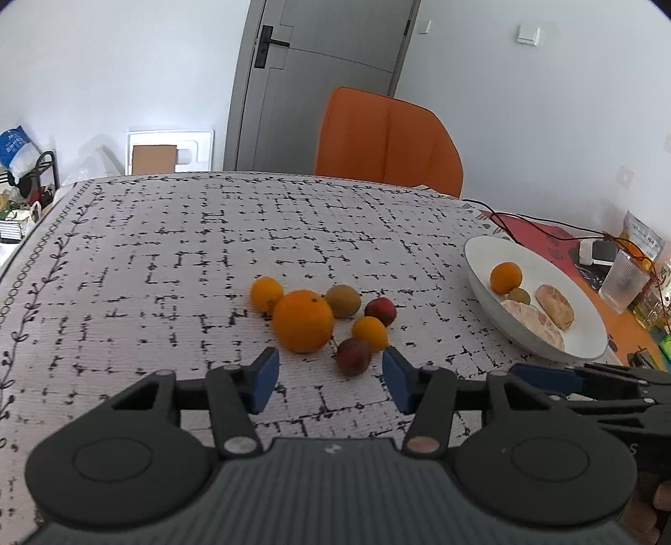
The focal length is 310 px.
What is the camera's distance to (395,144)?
2.604ft

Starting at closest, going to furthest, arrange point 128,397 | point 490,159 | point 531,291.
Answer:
point 128,397 → point 531,291 → point 490,159

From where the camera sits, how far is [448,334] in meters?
0.254

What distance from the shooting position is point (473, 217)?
0.505 meters

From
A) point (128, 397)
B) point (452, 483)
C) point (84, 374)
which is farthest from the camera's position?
point (84, 374)

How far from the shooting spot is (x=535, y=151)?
84.1 centimetres

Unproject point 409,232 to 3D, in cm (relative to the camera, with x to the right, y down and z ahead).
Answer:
(9.8, -6.0, 38.7)

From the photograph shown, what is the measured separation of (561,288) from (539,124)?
32.32 inches

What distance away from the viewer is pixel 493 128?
39.06 inches

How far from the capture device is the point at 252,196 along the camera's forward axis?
1.242 feet

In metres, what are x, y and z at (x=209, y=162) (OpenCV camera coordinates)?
(-0.653, -0.619, 1.476)

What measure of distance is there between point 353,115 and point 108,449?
2.529 feet

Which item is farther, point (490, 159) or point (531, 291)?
point (490, 159)

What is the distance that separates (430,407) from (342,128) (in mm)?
695

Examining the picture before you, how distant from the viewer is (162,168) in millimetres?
1362

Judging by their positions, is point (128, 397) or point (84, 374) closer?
point (128, 397)

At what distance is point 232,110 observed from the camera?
4.470 feet

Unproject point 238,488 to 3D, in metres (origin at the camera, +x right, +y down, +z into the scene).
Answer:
(-0.017, 0.038, 0.045)

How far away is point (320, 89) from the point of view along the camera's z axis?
144.4cm

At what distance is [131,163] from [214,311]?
1557 mm

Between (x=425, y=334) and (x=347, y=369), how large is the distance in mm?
88

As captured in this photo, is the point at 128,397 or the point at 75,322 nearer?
the point at 128,397

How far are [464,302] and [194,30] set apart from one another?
162.5 cm
